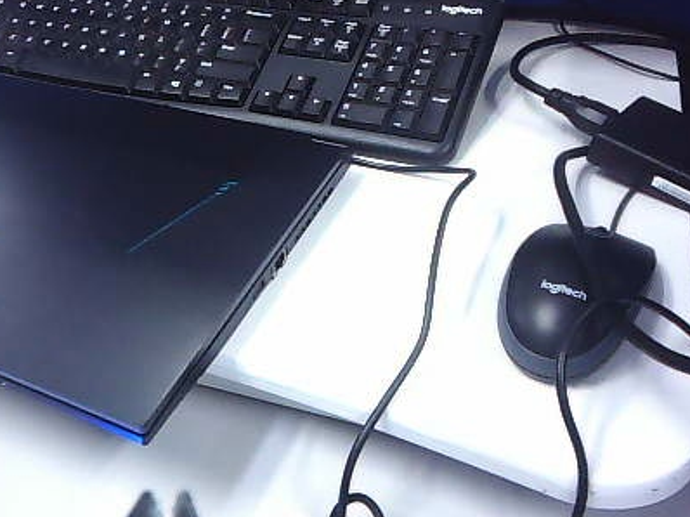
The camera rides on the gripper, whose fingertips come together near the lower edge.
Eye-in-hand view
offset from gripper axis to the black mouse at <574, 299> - right 156 millimeters / down 144 millimeters
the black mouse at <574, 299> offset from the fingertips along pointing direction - 220 millimeters
